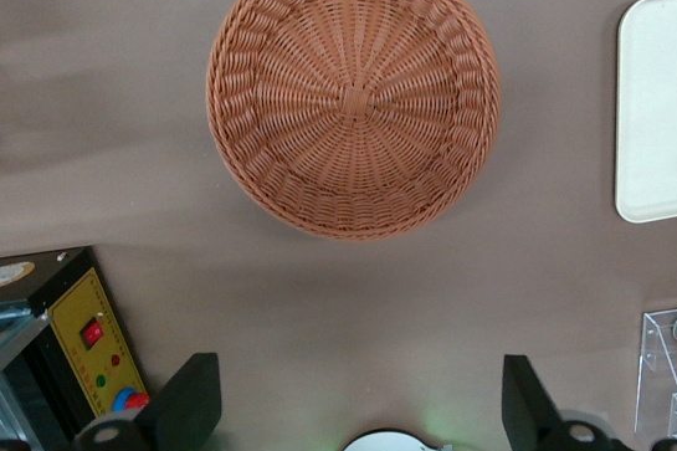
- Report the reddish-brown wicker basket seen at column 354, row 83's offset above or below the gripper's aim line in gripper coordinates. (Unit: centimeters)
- Move 12.4cm up.
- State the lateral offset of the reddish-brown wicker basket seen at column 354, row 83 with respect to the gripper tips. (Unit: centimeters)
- Around 3.5cm left.
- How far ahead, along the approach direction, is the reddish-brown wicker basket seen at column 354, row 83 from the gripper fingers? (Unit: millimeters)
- 375mm forward.
